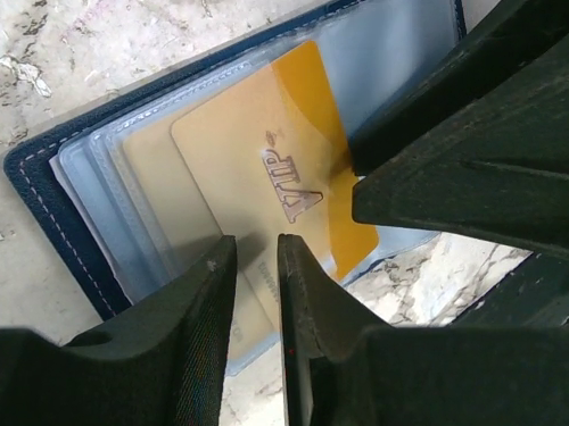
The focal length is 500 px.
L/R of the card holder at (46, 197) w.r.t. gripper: left
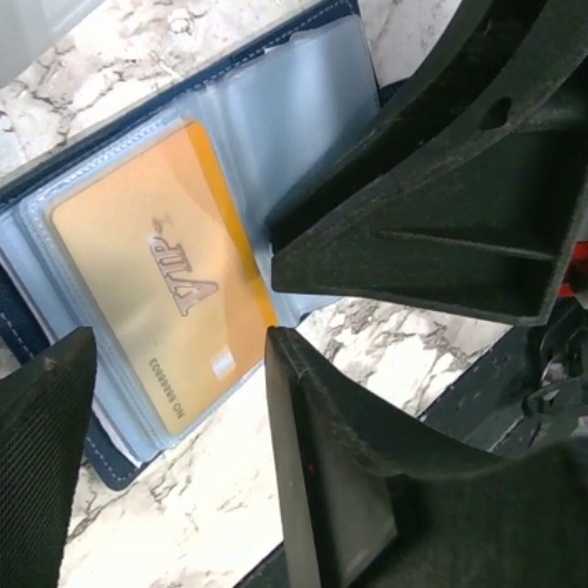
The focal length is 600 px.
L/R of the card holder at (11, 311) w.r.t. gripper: left
